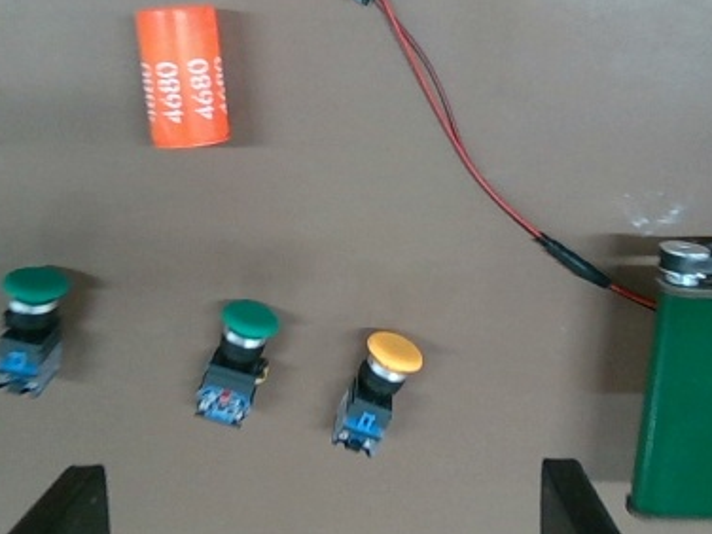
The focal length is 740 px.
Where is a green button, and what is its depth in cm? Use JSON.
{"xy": [245, 317], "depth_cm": 48.0}
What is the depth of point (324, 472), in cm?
53.4
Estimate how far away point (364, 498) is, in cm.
54.0
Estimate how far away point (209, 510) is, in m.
0.539
